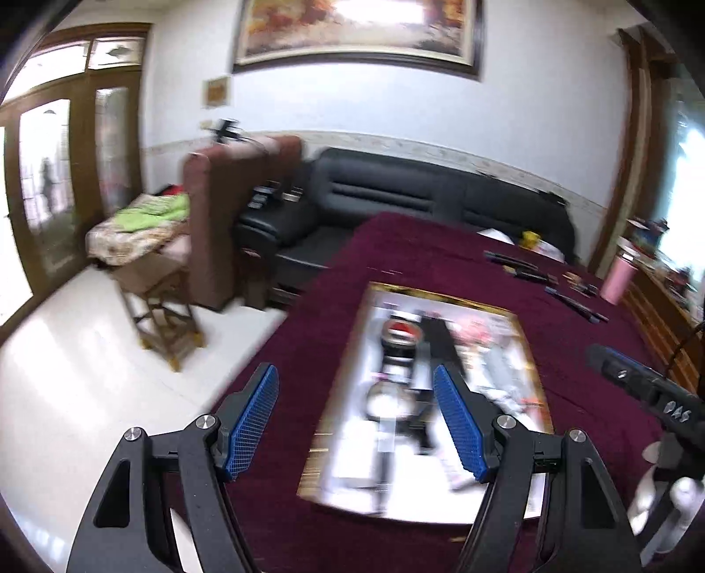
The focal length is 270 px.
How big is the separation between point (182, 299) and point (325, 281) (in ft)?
3.203

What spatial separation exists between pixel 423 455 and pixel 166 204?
7.071 ft

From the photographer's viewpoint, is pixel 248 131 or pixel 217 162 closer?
pixel 217 162

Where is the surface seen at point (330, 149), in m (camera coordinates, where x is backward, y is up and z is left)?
(-1.579, 0.981, 0.154)

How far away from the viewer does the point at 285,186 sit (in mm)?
1541

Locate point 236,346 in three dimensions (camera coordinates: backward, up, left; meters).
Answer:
(-1.242, -0.233, 0.580)

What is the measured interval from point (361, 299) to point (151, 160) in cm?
312.8

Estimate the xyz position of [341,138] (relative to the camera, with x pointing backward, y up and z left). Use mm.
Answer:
(-1630, 1107, 85)

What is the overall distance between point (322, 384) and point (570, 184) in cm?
205.5

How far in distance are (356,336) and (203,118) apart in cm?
249.9

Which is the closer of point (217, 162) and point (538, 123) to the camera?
point (217, 162)

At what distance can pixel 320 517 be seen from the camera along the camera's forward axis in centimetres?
16.6

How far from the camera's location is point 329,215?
1572mm

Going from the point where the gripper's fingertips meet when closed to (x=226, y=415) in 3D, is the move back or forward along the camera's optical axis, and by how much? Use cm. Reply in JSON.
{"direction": "back", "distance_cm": 5.6}

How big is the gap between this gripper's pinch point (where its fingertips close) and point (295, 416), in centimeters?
15.0

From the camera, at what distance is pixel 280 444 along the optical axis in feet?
0.715

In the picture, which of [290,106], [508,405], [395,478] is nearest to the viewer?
[395,478]

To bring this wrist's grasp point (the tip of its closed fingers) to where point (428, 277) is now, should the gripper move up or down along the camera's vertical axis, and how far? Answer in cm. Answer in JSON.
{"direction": "up", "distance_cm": 7.5}

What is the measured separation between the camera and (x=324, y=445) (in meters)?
0.224

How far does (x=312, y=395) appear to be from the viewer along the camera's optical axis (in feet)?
0.881

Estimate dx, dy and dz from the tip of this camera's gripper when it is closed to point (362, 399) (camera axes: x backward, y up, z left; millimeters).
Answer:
(-139, -70, -9)

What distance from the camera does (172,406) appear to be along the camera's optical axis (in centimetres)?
90.3

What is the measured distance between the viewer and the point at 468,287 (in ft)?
1.599

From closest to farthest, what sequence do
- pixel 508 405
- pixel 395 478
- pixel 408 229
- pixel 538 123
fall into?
pixel 395 478, pixel 508 405, pixel 408 229, pixel 538 123

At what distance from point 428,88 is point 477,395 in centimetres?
188.6

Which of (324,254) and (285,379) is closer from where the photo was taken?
(285,379)

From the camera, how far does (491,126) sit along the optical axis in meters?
1.314
